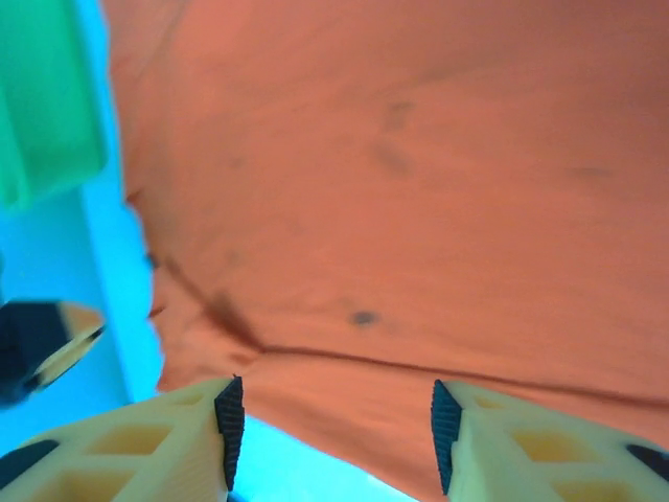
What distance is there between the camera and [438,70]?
18.5 cm

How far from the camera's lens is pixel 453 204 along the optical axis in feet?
0.633

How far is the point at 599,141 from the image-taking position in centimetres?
14.7

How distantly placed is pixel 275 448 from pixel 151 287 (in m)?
0.259

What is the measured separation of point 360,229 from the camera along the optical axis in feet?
0.781

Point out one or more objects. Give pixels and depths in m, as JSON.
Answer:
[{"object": "tray", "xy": [42, 84], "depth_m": 0.465}]

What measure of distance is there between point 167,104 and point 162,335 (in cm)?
27.2

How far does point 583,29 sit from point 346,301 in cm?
17.7

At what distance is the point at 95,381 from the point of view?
0.710 metres

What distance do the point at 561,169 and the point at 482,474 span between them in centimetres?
13.1

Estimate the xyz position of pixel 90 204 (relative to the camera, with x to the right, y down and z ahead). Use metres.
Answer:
(-0.371, -0.071, 0.624)

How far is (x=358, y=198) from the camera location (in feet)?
0.770

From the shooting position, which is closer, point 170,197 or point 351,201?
point 351,201

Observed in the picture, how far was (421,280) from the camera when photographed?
0.214 metres

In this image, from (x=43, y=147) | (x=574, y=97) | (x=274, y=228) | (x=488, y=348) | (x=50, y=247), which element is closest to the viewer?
(x=574, y=97)

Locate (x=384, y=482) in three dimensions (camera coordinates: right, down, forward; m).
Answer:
(0.034, 0.152, 0.267)

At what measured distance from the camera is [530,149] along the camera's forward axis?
164mm

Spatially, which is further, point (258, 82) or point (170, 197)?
point (170, 197)
